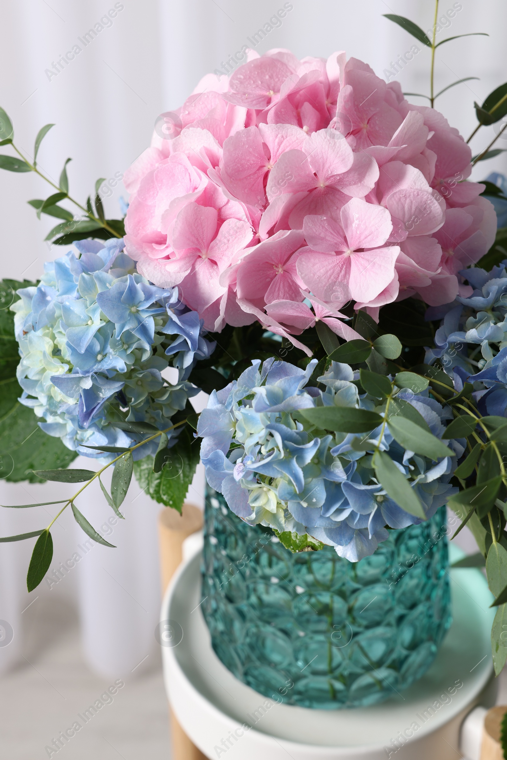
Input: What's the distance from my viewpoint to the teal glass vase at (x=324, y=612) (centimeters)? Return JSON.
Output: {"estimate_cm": 60}
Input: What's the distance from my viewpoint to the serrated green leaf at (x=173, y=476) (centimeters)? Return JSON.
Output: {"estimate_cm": 56}
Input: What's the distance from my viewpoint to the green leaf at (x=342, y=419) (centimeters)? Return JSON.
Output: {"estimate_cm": 43}
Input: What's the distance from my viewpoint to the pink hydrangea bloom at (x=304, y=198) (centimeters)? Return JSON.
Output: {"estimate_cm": 48}
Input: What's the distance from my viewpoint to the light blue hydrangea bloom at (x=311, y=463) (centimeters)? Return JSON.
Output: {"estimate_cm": 45}
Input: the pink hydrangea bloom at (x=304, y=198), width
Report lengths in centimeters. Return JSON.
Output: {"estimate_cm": 18}
